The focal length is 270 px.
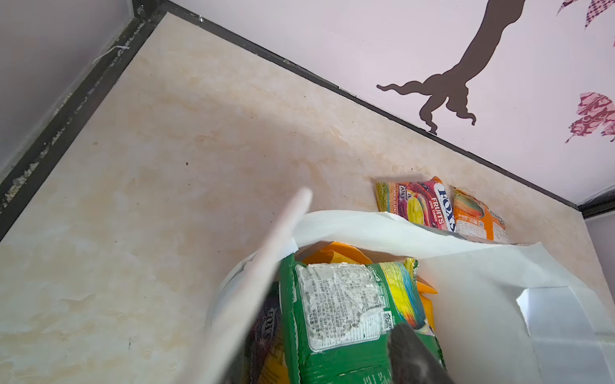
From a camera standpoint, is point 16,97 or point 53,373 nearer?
point 53,373

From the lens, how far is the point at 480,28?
0.46 meters

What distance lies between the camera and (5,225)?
0.977ft

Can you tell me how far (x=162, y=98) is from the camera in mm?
407

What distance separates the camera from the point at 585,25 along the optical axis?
435 millimetres

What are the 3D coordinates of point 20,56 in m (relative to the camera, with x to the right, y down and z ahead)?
(-0.328, -0.144, 0.318)

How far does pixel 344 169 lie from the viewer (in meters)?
0.48

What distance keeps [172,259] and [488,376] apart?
33.5 cm

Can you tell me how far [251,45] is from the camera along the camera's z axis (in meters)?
0.53

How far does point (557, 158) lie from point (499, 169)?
131mm

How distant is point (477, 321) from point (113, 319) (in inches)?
13.96

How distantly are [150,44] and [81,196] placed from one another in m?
0.25

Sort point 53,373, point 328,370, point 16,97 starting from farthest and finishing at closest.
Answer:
point 16,97, point 53,373, point 328,370

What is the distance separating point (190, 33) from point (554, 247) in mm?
885

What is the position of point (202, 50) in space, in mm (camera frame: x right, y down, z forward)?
(-179, -227, 469)

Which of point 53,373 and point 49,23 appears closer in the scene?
point 53,373

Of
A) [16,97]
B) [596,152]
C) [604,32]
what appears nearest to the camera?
[16,97]

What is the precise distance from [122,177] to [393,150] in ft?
1.51

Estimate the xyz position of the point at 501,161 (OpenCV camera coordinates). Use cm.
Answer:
(51.0, -7.5, 70.2)

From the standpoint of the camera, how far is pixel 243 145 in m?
0.43

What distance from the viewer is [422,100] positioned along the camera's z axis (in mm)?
594

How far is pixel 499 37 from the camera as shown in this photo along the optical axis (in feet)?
1.55

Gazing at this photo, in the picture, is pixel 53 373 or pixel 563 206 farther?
pixel 563 206
